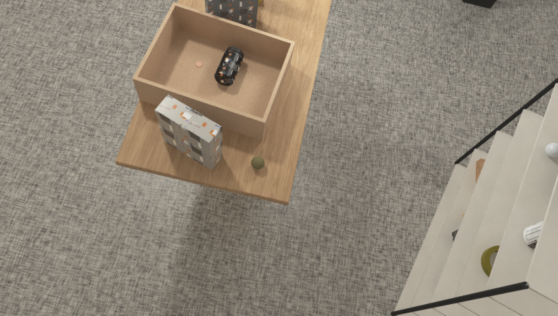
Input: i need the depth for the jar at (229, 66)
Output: 1.41 metres
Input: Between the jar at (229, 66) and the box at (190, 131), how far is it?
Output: 0.33 metres
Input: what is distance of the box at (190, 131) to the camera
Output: 1.17 metres
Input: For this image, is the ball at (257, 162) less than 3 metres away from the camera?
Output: yes
